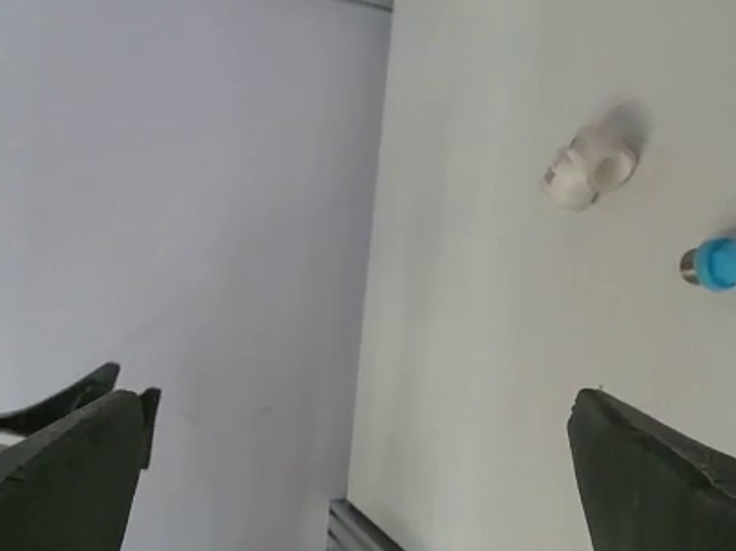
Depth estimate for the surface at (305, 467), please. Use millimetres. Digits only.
997
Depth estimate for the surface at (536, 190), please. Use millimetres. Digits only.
577
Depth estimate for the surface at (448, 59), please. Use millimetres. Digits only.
786
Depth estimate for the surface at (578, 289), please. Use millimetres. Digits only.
508
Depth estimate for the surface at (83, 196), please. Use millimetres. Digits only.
917
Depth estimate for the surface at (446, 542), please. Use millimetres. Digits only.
658
